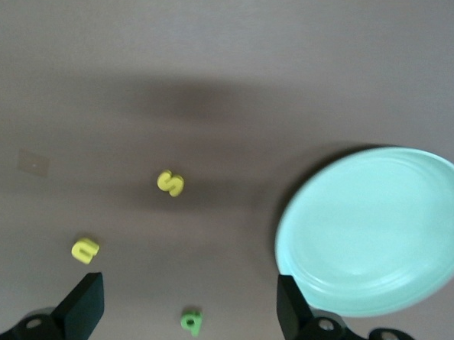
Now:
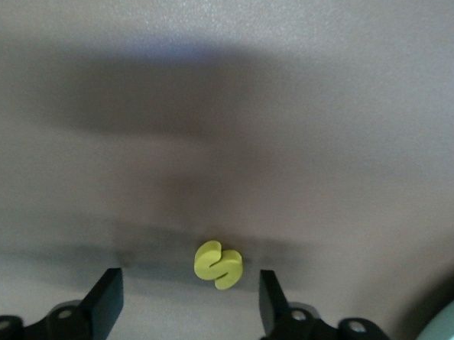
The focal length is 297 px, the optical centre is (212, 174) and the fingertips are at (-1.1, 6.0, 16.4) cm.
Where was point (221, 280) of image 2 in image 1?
[172, 190]
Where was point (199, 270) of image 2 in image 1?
[160, 185]
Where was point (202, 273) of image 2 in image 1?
[162, 186]
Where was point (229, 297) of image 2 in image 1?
[177, 204]
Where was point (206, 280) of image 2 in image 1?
[164, 190]
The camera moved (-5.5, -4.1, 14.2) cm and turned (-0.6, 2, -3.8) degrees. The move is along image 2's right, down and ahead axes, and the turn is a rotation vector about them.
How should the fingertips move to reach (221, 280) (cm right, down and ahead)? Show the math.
Match in image 1: (172, 190)
Lens distortion: small
Corrected for the turn = (172, 190) rotated by (0.6, -2, 3.8) degrees = (161, 184)
Shift in y = 184 - 280 = -96 px
Pixels from centre = 184 - 174 = 10 px
Depth = (focal length · move down - pixels from centre · move ahead) / shift = (297 · (-4.1) - 10 · 14.2) / (-96) = (-1217.7 - 142) / (-96) = -1359.7 / (-96) = 14.2 cm
Right of the camera = (x - centre x) · depth / focal length = (221 - 212) · 14.2 / 297 = 0.4 cm
Down from the camera = (y - centre y) · depth / focal length = (280 - 174) · 14.2 / 297 = 5.1 cm
From the fingertips = (right, down, depth) - fingertips = (0.4, 5.1, 14.2) - (-1.1, 6.0, 16.4) = (1.5, -0.9, -2.2) cm
Would the fingertips close on that exact spot? maybe
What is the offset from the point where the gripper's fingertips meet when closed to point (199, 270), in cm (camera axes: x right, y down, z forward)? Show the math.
Match in image 1: (160, 185)
Lens distortion: small
Corrected for the turn = (160, 185) rotated by (0.6, -2, 3.8) degrees = (149, 178)
Shift in y = 178 - 270 = -92 px
Pixels from centre = 178 - 174 = 4 px
Depth = (focal length · move down - pixels from centre · move ahead) / shift = (297 · (-4.1) - 4 · 14.2) / (-92) = (-1217.7 - 56.8) / (-92) = -1274.5 / (-92) = 13.9 cm
Right of the camera = (x - centre x) · depth / focal length = (199 - 212) · 13.9 / 297 = -0.6 cm
Down from the camera = (y - centre y) · depth / focal length = (270 - 174) · 13.9 / 297 = 4.5 cm
From the fingertips = (right, down, depth) - fingertips = (-0.6, 4.5, 13.9) - (-1.1, 6.0, 16.4) = (0.5, -1.5, -2.5) cm
Would the fingertips close on that exact spot? maybe
